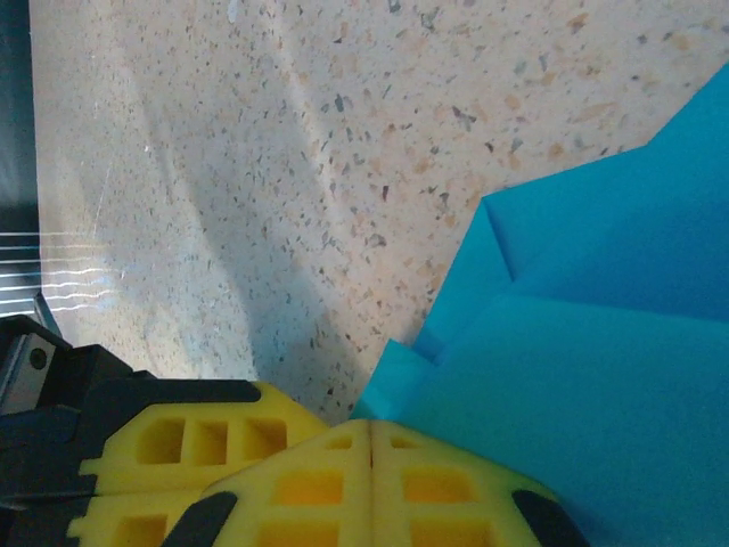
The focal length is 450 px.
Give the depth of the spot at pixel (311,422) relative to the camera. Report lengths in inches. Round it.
4 inches
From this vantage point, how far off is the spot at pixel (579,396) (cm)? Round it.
6 centimeters
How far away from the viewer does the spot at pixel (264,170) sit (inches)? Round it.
6 inches
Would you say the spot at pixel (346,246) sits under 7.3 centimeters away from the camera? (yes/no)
no
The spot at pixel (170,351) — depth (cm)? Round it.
23 centimeters
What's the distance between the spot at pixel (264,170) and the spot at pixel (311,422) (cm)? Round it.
8 centimeters
